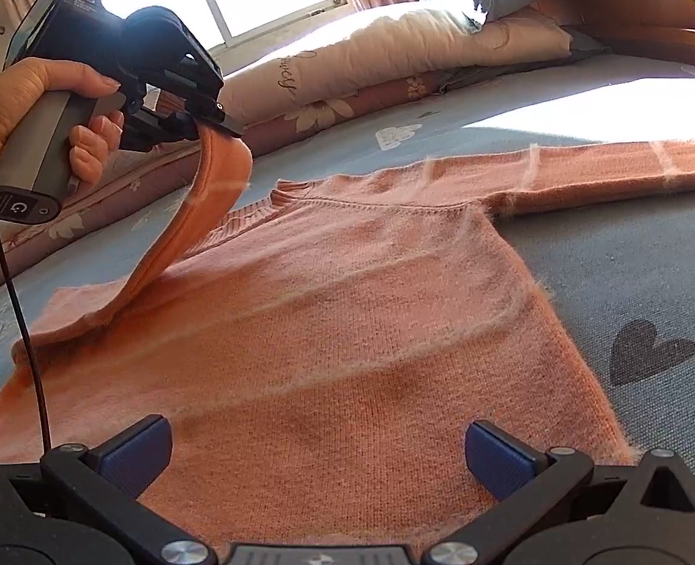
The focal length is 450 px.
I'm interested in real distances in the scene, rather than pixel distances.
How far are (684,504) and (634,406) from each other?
3.59 inches

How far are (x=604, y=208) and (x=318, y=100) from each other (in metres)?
0.757

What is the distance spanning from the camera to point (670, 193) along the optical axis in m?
0.245

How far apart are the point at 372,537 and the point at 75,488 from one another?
10.2cm

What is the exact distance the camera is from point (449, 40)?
0.790 metres

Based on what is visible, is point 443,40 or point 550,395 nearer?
point 550,395

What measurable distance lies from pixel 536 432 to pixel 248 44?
2.619 metres

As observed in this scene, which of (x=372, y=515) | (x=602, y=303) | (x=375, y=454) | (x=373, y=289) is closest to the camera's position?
(x=372, y=515)

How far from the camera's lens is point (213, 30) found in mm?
2299

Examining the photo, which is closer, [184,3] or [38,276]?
[38,276]

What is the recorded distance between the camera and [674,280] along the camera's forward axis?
18.3 centimetres

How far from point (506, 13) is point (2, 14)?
3071 mm

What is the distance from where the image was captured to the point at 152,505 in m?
0.178

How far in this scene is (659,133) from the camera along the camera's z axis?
338 millimetres

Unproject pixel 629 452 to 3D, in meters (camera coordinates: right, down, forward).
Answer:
(0.090, 0.051, 0.117)

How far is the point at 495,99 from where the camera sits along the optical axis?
2.106 ft

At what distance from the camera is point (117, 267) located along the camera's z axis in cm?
58.6

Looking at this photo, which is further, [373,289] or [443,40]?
[443,40]

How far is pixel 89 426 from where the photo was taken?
0.251 metres

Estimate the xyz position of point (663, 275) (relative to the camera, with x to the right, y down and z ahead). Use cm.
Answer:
(15.9, -0.7, 18.9)

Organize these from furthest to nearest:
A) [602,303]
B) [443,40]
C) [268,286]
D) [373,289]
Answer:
1. [443,40]
2. [268,286]
3. [373,289]
4. [602,303]

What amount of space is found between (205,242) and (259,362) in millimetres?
283

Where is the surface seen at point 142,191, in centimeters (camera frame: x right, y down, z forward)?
(-48.8, -22.6, 100.5)
